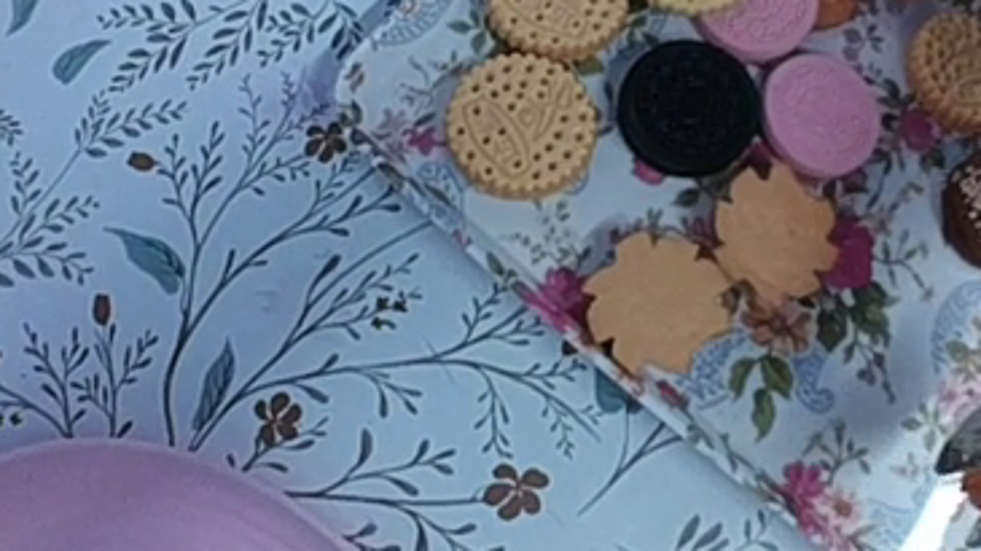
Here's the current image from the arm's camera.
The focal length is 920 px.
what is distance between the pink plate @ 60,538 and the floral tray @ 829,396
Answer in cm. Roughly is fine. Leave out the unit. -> 25
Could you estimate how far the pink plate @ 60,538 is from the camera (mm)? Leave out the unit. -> 227
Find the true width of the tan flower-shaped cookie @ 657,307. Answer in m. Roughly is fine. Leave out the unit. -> 0.04
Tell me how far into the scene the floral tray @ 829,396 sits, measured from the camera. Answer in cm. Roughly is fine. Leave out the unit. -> 29
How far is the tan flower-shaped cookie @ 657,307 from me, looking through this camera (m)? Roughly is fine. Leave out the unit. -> 0.27
